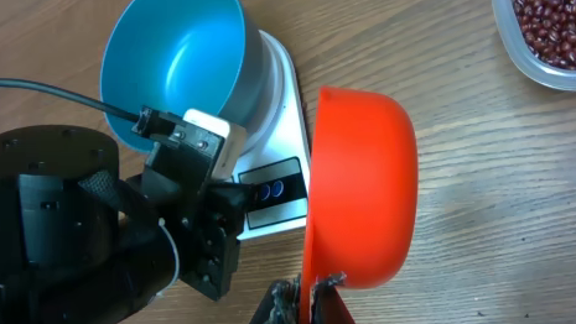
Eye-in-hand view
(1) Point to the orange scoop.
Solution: (359,187)
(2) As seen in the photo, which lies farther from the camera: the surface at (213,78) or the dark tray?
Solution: No dark tray in this image.
